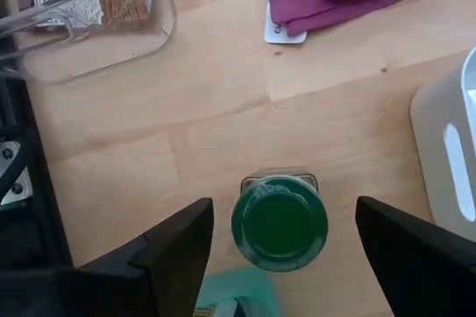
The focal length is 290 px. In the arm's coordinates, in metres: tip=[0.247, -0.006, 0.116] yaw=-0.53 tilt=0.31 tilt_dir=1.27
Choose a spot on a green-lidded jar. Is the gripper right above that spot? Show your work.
Green-lidded jar: pixel (278, 224)
Going straight down, the gripper lands at: (280, 200)
Error right in the image ≈ -0.001 m
Error up in the image ≈ -0.011 m
Image right, in the arm's axes = (cos(yaw), sin(yaw)) = (cos(-0.53), sin(-0.53)) = (0.863, -0.506)
Image up, in the arm's axes = (-sin(yaw), cos(yaw)) = (0.506, 0.863)
Move = error right × image right + error up × image up = -0.001 × (0.863, -0.506) + (-0.011) × (0.506, 0.863) = (-0.006, -0.009) m
Target = tip + move = (0.247, -0.006) + (-0.006, -0.009) = (0.241, -0.015) m
Distance to move = √((-0.006)² + (-0.009)²) = 0.011 m
Lined up (within 0.02 m)? 0.011 < 0.02, so yes
